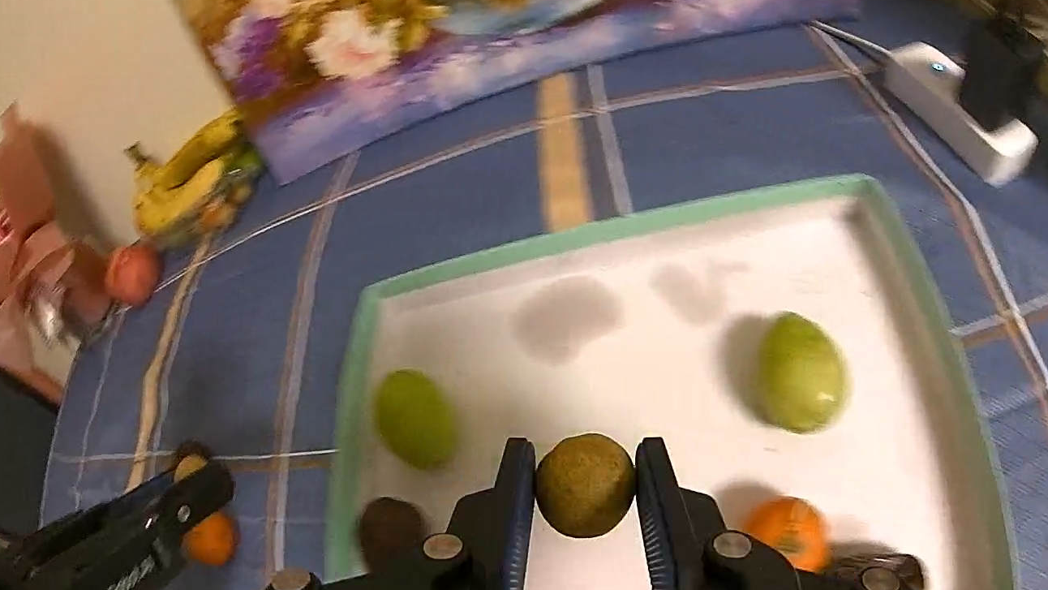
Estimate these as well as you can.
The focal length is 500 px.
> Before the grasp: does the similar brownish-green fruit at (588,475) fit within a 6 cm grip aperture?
yes
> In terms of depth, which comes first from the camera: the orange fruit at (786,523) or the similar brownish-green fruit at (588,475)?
the similar brownish-green fruit
